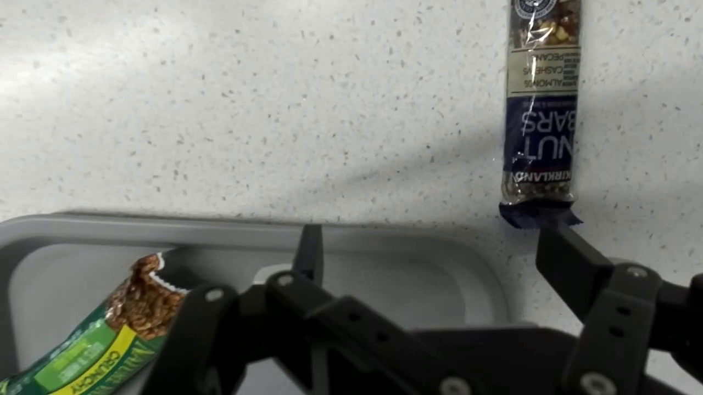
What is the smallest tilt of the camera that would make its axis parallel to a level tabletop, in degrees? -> approximately 76 deg
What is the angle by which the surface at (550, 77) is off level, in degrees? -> approximately 7 deg
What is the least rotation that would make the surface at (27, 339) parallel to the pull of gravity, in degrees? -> approximately 89 deg
